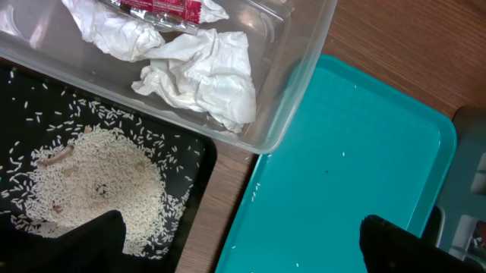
[request] Straight-line distance, gripper fingertips to the black tray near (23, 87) (inches)?
[reply] Approx. 12.0 inches.
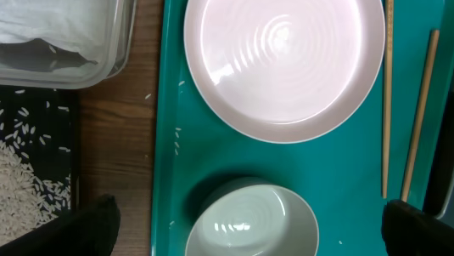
[request] Straight-line distance, gripper fingertips to the plate near (283, 30) (inches)?
[reply] Approx. 7.7 inches.
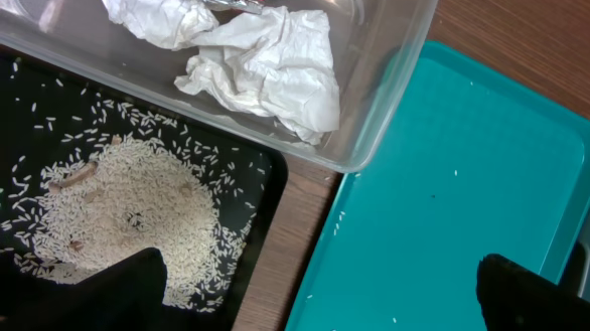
[request] Straight-line distance, gripper fingertips to the black tray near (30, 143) (inches)?
[reply] Approx. 11.7 inches.
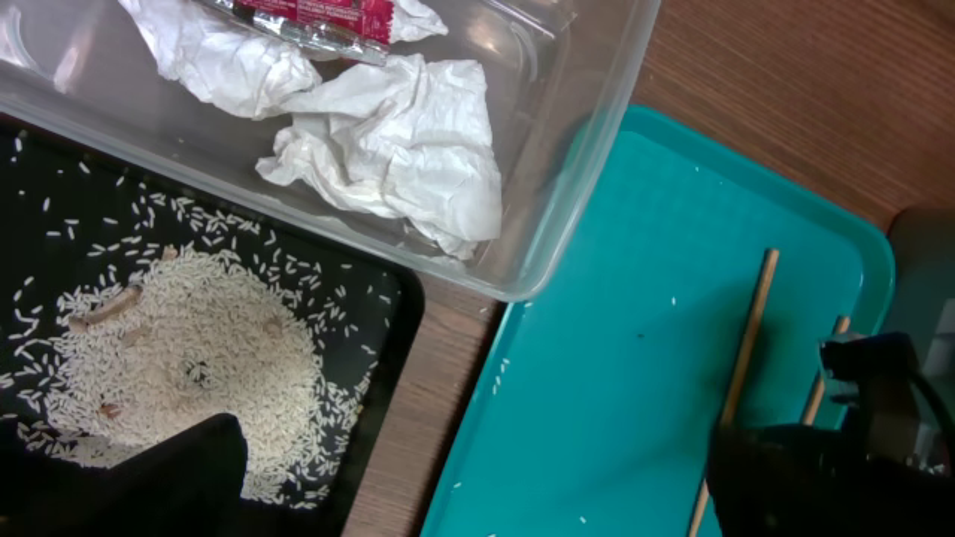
[request] Straight-line distance, gripper fingertips to the black tray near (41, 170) (inches)?
[reply] Approx. 12.0 inches.
